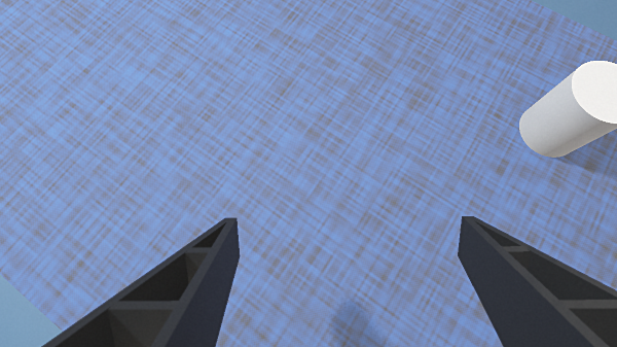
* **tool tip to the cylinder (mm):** 111
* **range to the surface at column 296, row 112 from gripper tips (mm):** 91
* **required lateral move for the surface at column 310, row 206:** left
